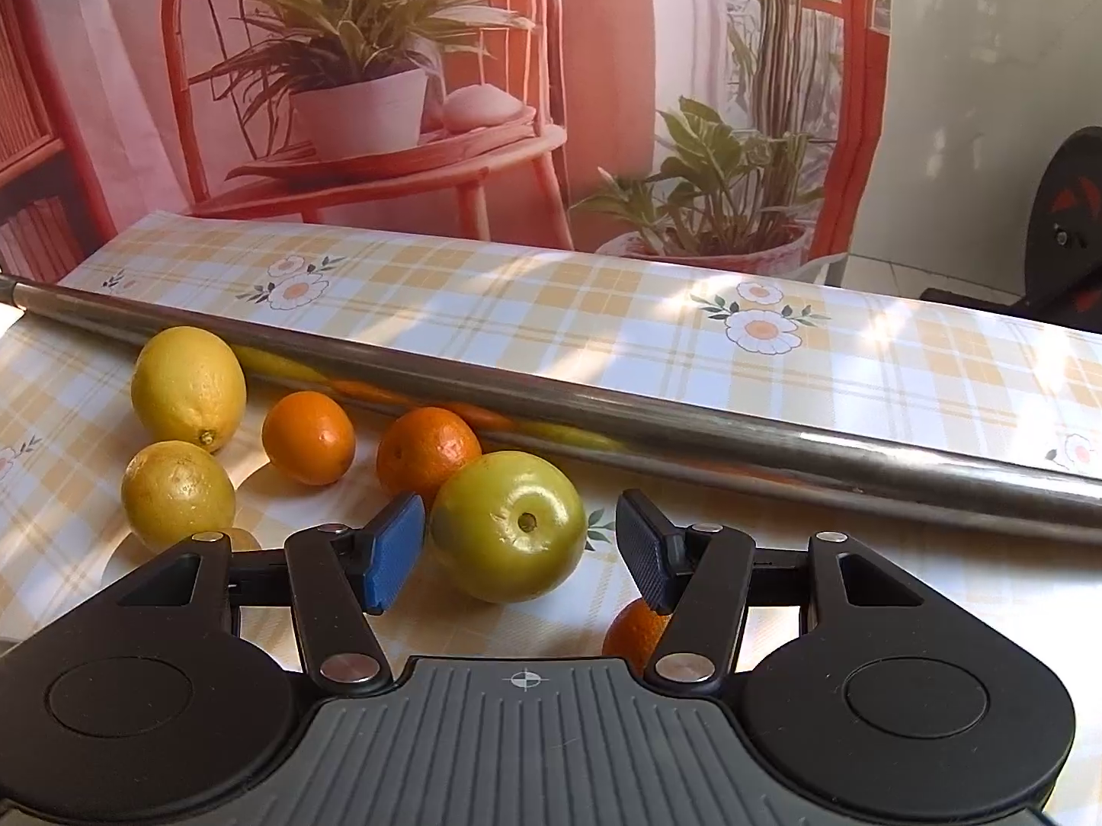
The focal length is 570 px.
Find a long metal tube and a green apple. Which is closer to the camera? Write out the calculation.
Long metal tube: pixel (741, 453), depth ≈ 18.1 cm
Green apple: pixel (508, 521), depth ≈ 15.4 cm
Depths: 15.4 < 18.1
Closer to the camera: green apple
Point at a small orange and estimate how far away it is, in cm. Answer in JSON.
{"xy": [631, 638], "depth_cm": 13.6}
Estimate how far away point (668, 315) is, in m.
0.280
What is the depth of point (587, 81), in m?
0.572
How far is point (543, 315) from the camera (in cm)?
28.8
